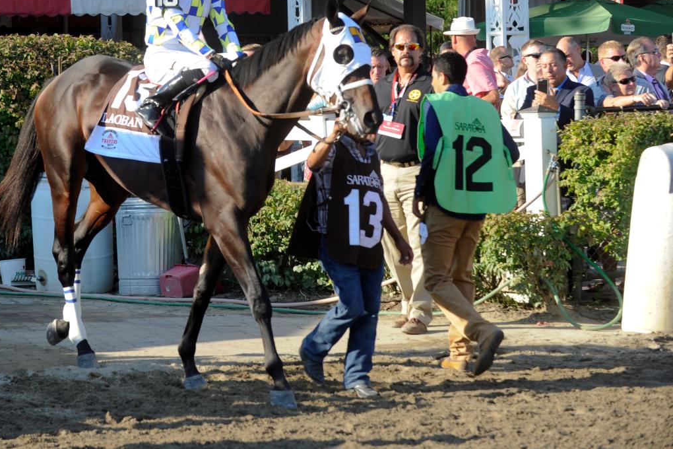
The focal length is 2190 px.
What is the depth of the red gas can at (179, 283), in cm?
1710.9
